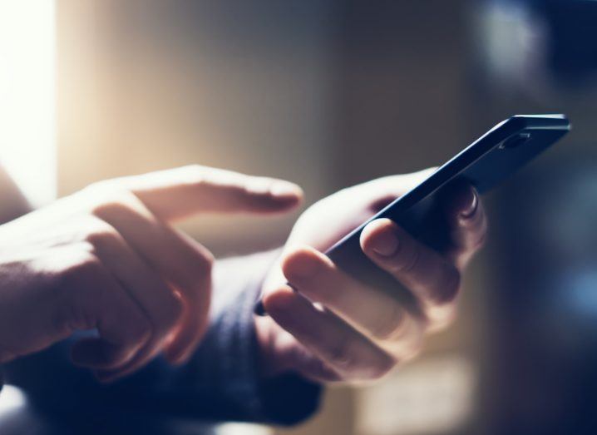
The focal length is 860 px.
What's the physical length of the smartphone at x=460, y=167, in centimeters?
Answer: 14.2 cm
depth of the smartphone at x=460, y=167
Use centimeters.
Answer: 31.4 cm
